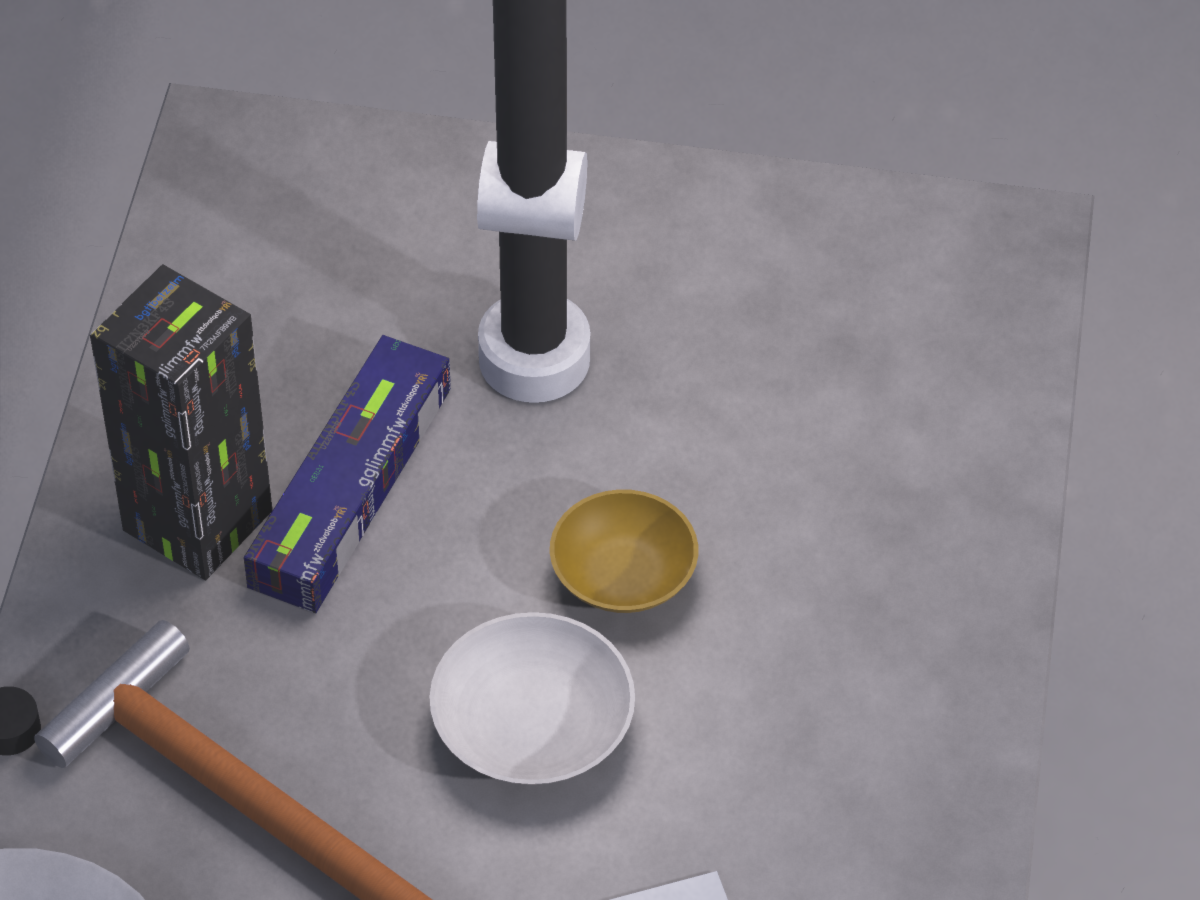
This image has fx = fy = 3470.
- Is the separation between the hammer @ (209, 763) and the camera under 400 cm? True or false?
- true
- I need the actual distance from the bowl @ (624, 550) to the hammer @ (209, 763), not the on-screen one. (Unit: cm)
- about 31 cm
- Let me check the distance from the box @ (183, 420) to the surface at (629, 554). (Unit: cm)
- about 32 cm
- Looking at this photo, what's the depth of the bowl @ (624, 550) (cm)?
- about 223 cm
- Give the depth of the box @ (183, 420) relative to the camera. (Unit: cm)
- about 208 cm
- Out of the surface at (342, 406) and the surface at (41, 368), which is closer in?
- the surface at (342, 406)
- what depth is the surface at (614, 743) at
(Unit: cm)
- about 211 cm
